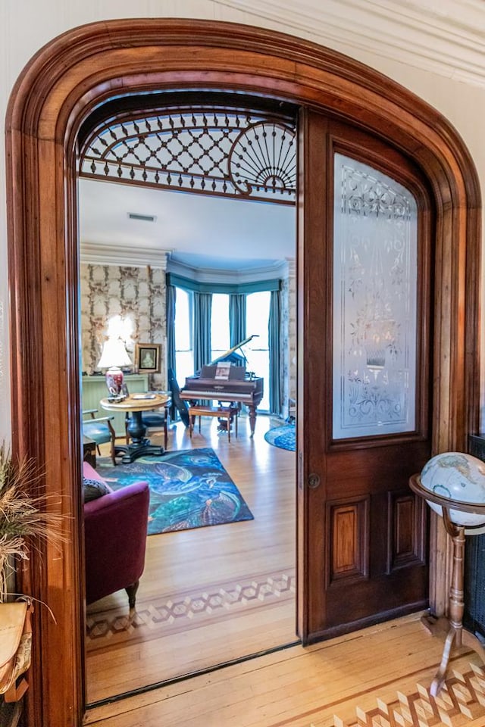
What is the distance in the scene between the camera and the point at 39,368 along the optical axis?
1.26 metres

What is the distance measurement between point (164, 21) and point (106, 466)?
4529 mm

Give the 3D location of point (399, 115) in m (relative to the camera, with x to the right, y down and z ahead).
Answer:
(0.77, -1.22, 1.71)

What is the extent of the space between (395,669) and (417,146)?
103 inches

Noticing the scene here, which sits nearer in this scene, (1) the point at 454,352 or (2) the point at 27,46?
(2) the point at 27,46

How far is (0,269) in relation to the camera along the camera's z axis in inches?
47.9

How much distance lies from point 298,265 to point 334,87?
78 centimetres

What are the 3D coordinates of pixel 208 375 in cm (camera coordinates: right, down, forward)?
(-62, 21, 623)

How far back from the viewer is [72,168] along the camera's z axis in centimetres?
138

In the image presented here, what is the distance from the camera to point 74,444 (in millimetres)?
1363

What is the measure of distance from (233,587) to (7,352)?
2.01 metres

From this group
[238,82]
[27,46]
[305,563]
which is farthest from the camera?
[305,563]

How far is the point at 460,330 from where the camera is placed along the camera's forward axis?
1895mm

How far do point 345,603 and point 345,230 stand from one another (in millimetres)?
1998

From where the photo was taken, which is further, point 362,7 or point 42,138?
point 362,7

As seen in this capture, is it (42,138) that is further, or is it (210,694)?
(210,694)

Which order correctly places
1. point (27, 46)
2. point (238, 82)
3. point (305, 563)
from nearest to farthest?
point (27, 46) < point (238, 82) < point (305, 563)

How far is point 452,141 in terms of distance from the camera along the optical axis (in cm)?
182

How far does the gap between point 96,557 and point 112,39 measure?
2.32 m

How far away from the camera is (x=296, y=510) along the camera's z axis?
1.84 meters

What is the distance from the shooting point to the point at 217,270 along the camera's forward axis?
8.03 m

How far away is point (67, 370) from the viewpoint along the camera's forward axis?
4.37ft

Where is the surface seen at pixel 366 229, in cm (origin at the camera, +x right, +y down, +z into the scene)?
(68, -73, 190)
